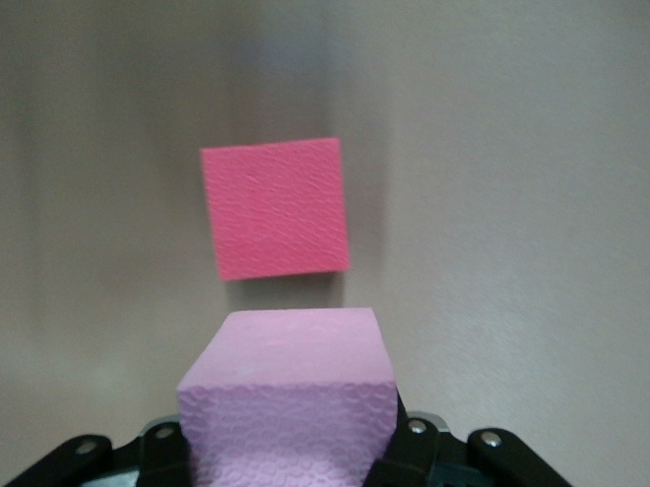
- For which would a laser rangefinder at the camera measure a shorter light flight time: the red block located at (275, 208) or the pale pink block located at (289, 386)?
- The pale pink block.
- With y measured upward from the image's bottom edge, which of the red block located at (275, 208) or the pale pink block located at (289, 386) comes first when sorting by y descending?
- The red block.
